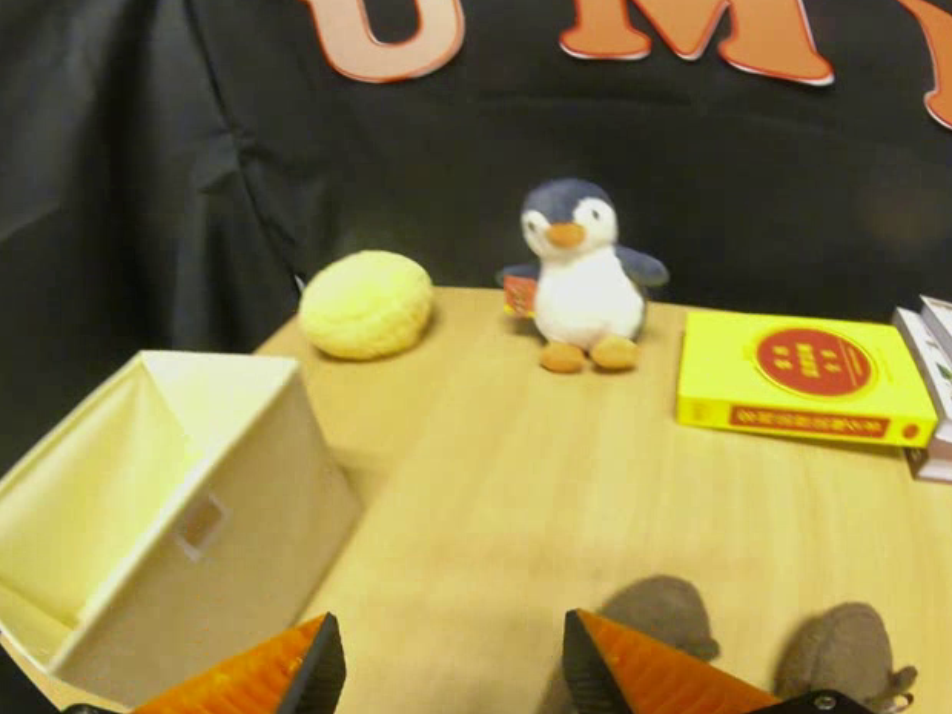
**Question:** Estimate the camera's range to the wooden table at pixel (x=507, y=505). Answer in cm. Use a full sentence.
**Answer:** The camera sees the wooden table at pixel (x=507, y=505) at a depth of 40.9 cm.

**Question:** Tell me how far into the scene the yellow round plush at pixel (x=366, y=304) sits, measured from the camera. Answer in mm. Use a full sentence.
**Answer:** Along the camera's viewing axis, the yellow round plush at pixel (x=366, y=304) is 558 mm out.

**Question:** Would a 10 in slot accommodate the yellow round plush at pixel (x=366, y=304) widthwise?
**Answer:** Yes.

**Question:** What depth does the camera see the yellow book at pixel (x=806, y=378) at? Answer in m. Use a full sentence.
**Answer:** The distance from the camera to the yellow book at pixel (x=806, y=378) is 0.388 m.

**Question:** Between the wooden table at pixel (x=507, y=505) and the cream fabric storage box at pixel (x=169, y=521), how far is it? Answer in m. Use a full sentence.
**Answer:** The distance of the cream fabric storage box at pixel (x=169, y=521) from the wooden table at pixel (x=507, y=505) is about 0.268 m.

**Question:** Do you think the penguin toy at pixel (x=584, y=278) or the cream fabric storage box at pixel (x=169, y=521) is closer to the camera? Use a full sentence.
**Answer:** Comparing the penguin toy at pixel (x=584, y=278) with the cream fabric storage box at pixel (x=169, y=521), the nearer to the camera is the cream fabric storage box.

